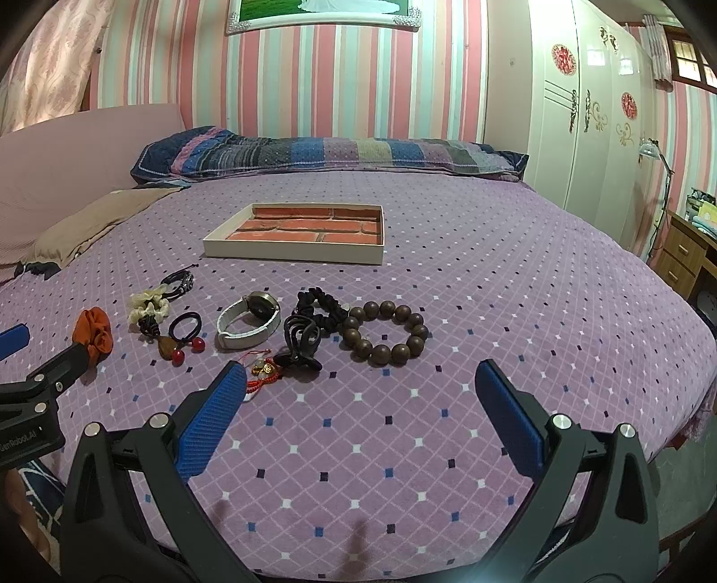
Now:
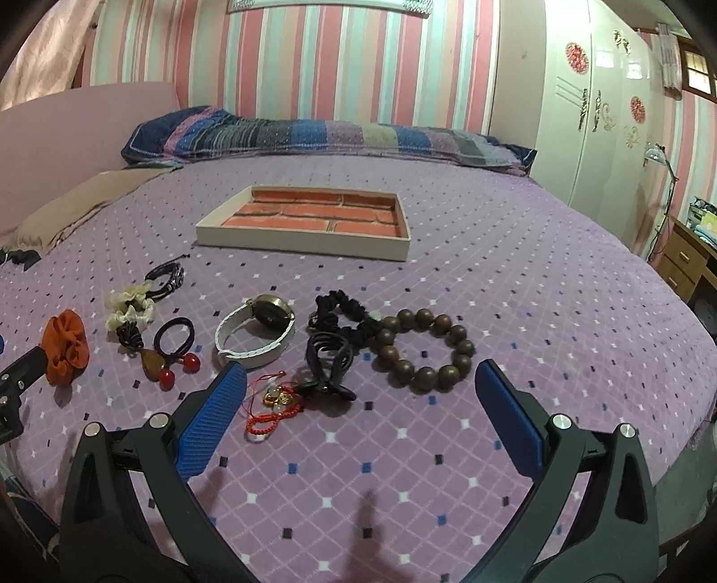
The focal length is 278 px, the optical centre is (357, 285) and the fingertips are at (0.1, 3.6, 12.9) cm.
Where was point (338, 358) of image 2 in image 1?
[305, 334]
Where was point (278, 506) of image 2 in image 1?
[255, 451]
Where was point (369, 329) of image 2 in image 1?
[337, 317]
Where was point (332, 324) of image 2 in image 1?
[309, 313]
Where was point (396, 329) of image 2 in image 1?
[362, 318]
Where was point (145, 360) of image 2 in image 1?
[161, 344]
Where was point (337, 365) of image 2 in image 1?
[305, 340]
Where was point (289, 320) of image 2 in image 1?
[274, 310]
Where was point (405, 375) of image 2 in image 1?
[363, 351]
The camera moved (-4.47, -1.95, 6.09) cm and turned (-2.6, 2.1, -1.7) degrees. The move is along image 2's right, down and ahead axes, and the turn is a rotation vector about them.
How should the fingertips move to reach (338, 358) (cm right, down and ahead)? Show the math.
In image 1: (305, 334)
Lens distortion: small
With the camera's turn undone = (305, 334) rotated by (2.6, -2.1, 1.7) degrees = (294, 320)
Shift in x = 294 - 338 = -44 px
Pixels from centre = 294 - 357 = -63 px
Depth = (focal length * move right - pixels from centre * move ahead) / shift = (278 * (-4.47) - (-63) * 6.09) / (-44) = (-1242.66 - (-383.67)) / (-44) = -858.99 / (-44) = 19.5 cm
Right of the camera ≈ -1.4 cm
Down from the camera ≈ 5.3 cm
From the fingertips = (right, down, depth) - fingertips = (-1.4, 5.3, 19.5) - (0.1, 3.6, 12.9) = (-1.5, 1.7, 6.6) cm
If I closed now, would that point be between the fingertips? no
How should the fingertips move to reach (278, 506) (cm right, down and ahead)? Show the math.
In image 1: (255, 451)
Lens distortion: too large to triangulate
Estimated depth ≈ 13.8 cm
Right of the camera ≈ -5.4 cm
Down from the camera ≈ 15.0 cm
From the fingertips = (right, down, depth) - fingertips = (-5.4, 15.0, 13.8) - (0.1, 3.6, 12.9) = (-5.5, 11.4, 0.9) cm
If I closed now, would that point be between the fingertips? no
